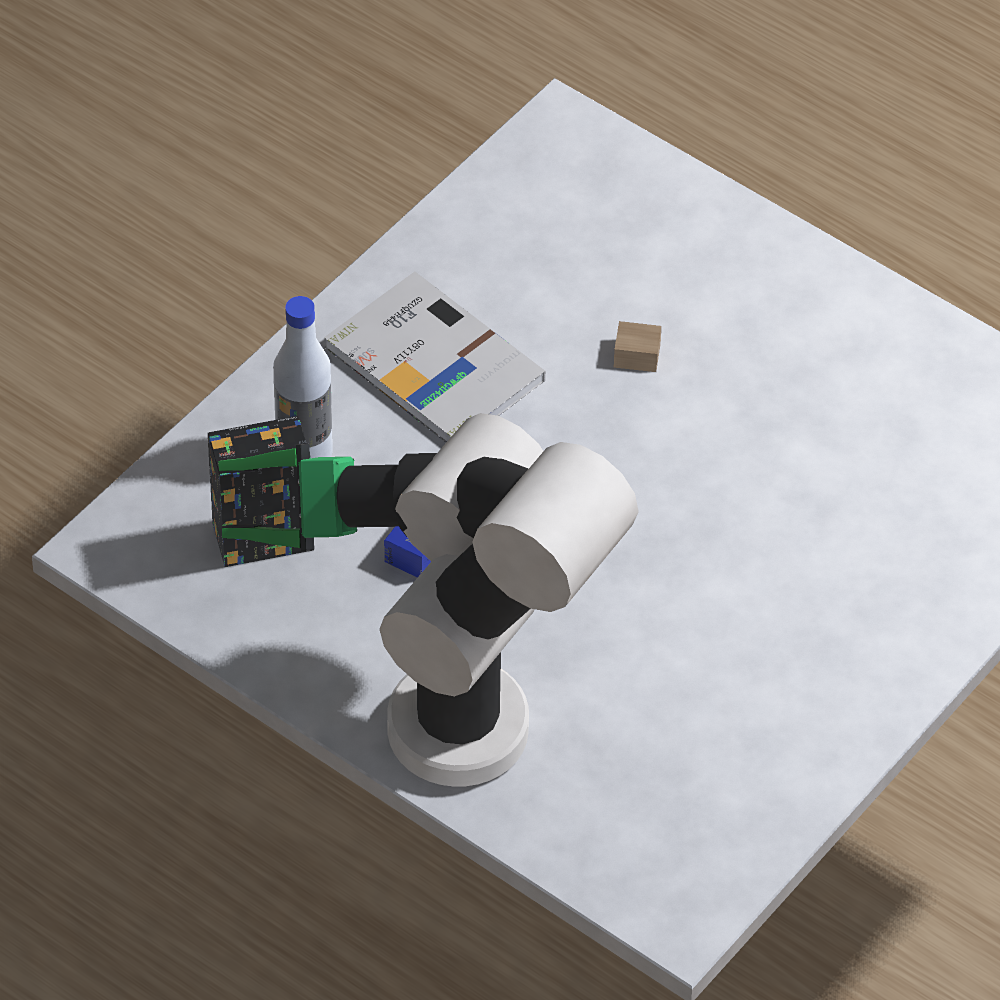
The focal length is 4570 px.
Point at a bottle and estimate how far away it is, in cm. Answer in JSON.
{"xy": [304, 378], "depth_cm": 474.7}
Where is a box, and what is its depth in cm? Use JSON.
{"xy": [256, 489], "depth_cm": 469.0}
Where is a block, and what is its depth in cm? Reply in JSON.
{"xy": [637, 346], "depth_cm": 493.7}
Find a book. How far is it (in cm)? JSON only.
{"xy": [433, 357], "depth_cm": 494.1}
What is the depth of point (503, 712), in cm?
462.0
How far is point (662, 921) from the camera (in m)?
4.50
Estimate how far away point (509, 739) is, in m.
4.60
